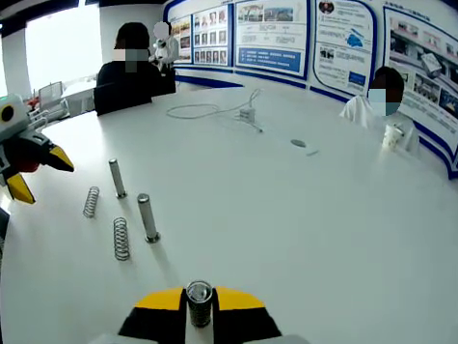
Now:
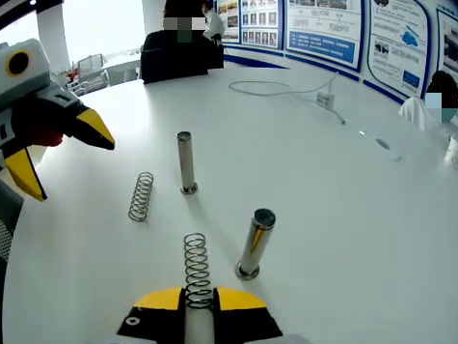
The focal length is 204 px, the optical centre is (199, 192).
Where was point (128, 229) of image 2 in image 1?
[84, 221]
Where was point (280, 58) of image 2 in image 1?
[230, 75]
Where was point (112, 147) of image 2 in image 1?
[72, 170]
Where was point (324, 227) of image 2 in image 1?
[213, 209]
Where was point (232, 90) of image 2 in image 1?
[168, 116]
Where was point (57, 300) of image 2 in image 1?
[40, 268]
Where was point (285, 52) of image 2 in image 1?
[235, 69]
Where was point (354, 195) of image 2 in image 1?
[247, 186]
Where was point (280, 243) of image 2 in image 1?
[177, 220]
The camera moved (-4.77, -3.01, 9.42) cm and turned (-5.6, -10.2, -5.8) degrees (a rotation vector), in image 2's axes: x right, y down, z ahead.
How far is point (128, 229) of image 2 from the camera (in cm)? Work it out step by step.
Match in image 1: (84, 221)
Lens distortion: too large to triangulate
Estimated depth ≈ 16.1 cm
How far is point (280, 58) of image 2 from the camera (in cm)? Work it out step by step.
Match in image 1: (230, 75)
Lens distortion: too large to triangulate
Estimated depth ≈ 230.8 cm
